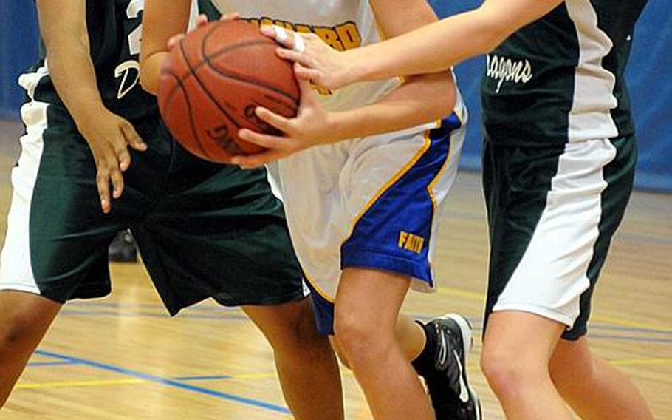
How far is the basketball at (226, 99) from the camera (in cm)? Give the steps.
Edges: (228, 19), (228, 164)
Actual span ≈ 26.3 cm
Apparent span = 164 - 19 = 145 px
Focal length ≈ 2710 px
Depth = focal length × actual span / apparent span = 2710 × 26.3 / 145 = 491.5 cm
